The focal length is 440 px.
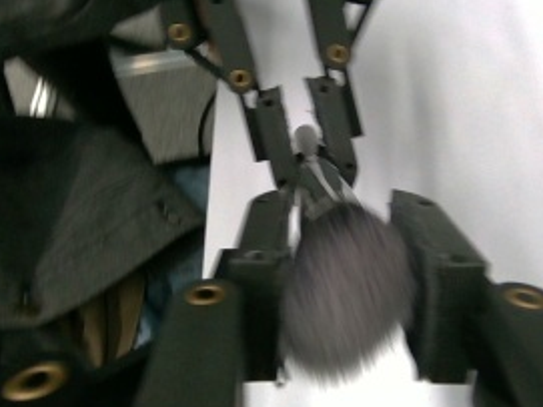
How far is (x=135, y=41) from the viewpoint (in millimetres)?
1181

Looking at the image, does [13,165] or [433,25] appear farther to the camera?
[13,165]

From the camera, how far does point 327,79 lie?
0.14 metres

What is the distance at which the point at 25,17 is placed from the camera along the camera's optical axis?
0.26 m

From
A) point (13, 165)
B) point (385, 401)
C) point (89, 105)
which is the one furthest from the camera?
point (89, 105)

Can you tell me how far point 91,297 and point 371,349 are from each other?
0.899 ft

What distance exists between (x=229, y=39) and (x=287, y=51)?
0.16m

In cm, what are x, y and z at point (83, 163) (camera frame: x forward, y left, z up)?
(34.8, 14.7, 3.2)

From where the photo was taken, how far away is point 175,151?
1.02 m

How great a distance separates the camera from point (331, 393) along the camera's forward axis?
0.20 meters

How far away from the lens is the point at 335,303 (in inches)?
3.23

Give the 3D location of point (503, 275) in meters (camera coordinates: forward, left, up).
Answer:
(0.199, -0.109, -0.034)

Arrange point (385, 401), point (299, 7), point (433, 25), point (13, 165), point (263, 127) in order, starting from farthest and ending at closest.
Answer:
point (13, 165), point (299, 7), point (433, 25), point (385, 401), point (263, 127)

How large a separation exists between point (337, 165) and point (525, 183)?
0.416 feet

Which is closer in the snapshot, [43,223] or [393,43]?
[393,43]

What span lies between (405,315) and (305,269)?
21 millimetres

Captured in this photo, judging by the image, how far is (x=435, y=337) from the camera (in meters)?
0.08

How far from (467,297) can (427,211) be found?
0.083 ft

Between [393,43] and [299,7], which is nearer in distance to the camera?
[393,43]

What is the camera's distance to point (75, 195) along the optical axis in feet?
1.09

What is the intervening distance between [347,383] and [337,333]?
0.435 feet

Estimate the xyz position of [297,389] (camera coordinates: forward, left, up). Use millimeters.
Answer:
(203, -12, -86)

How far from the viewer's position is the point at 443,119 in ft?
0.79
